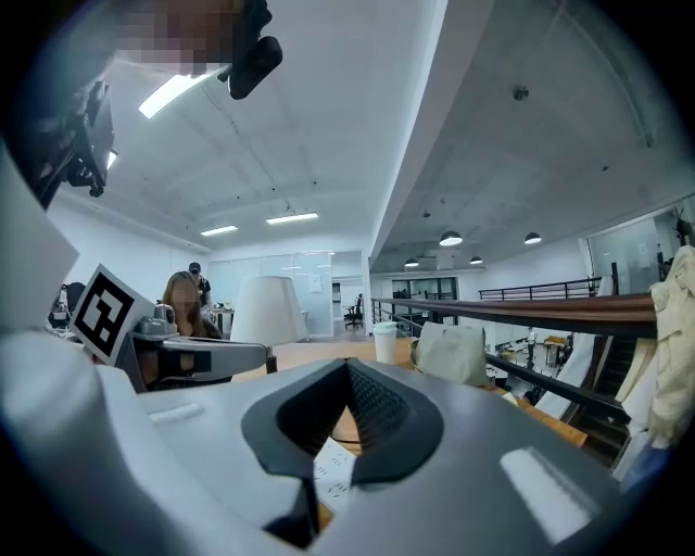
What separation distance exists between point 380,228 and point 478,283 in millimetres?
5048

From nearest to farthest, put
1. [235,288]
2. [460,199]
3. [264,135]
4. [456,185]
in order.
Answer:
1. [264,135]
2. [456,185]
3. [460,199]
4. [235,288]

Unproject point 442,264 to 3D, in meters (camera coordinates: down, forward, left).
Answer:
(-0.472, 5.516, -3.458)

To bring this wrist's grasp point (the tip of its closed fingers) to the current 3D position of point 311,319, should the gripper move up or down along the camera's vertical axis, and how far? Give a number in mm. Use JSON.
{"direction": "down", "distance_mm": 1072}

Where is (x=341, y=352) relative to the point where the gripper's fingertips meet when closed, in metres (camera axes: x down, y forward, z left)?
(0.347, 0.717, 0.029)

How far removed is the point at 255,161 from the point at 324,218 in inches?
92.50

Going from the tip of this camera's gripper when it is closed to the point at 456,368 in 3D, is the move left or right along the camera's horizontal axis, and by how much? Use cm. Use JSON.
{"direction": "right", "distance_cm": 30.0}

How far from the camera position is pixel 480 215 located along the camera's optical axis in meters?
4.006

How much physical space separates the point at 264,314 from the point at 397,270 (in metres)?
5.810

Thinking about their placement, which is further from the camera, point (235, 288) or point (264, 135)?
point (235, 288)

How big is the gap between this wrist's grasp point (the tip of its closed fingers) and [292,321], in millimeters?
315

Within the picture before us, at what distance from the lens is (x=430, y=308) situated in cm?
100.3

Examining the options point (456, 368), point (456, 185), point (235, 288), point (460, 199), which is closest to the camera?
point (456, 368)

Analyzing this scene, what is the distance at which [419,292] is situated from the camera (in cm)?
562.6

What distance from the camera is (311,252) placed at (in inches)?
174.56

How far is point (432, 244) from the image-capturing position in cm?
574.6

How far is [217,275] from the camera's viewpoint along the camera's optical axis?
4.461m

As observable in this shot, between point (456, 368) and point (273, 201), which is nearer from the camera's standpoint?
point (456, 368)

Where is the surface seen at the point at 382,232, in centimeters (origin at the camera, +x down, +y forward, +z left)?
(-77.9, 278.0, -60.4)

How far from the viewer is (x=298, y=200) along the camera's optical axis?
4003 millimetres

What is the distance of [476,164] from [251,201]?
5317mm

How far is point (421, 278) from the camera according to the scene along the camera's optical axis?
5704 millimetres

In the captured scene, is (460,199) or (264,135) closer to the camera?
(264,135)

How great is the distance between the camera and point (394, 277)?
227.18 inches

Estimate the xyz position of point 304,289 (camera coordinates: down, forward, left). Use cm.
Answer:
(32.8, 431.1, 117.8)

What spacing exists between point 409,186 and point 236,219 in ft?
17.302

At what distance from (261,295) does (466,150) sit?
3670mm
